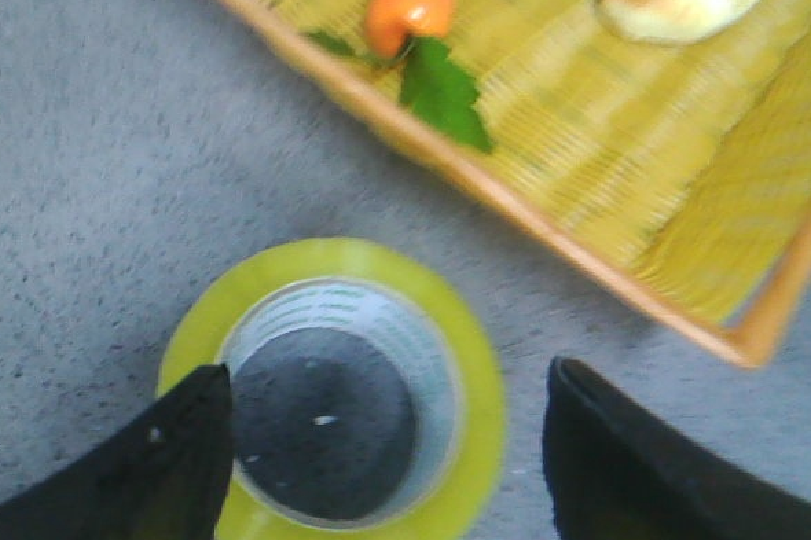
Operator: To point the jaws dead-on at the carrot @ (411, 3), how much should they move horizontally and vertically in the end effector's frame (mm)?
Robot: 15 mm to the right and 69 mm up
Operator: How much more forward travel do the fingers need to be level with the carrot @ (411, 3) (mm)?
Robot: 229 mm
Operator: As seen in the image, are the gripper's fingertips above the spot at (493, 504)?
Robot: yes
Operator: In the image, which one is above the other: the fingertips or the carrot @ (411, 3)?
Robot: the carrot @ (411, 3)
